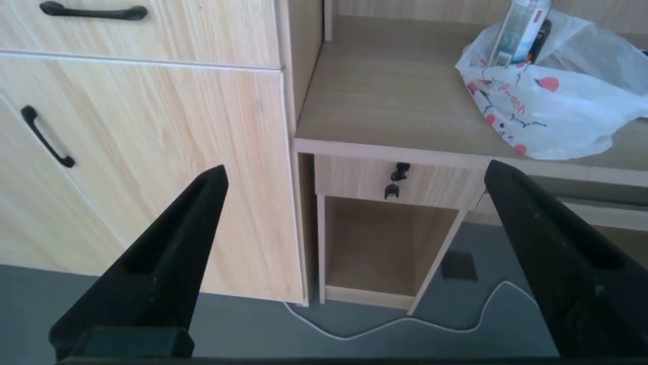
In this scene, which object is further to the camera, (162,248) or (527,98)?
(527,98)

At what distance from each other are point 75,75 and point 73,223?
1.467 ft

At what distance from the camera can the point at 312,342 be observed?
0.968 meters

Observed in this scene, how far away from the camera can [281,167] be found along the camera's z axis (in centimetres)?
55.3

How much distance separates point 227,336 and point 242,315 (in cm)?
6.8

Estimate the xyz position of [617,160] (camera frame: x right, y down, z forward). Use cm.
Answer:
(43.3, -4.1, 49.7)

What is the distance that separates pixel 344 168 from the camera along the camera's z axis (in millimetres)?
556

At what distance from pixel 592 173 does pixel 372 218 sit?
65.4 centimetres

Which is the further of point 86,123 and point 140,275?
point 86,123

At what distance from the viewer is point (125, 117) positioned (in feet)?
1.654

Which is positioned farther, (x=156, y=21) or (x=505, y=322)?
(x=505, y=322)

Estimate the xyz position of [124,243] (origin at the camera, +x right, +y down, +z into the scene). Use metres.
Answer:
(-0.483, 0.133, 0.800)

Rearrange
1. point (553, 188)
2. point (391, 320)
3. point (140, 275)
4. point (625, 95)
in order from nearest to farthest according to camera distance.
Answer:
point (140, 275) < point (625, 95) < point (553, 188) < point (391, 320)

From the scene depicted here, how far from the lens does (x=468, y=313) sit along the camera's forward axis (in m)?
1.038

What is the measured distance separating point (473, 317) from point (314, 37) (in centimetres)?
93.2

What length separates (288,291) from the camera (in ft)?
2.982

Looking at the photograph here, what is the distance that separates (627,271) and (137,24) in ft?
1.586

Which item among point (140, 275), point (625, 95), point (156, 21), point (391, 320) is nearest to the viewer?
point (140, 275)

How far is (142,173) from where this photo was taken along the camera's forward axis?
0.597 metres

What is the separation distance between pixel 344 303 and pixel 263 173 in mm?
628

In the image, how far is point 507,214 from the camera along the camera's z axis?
11.8 centimetres

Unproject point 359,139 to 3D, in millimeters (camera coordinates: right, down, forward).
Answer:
(53, -74, 510)

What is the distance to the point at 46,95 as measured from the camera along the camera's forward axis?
491 millimetres
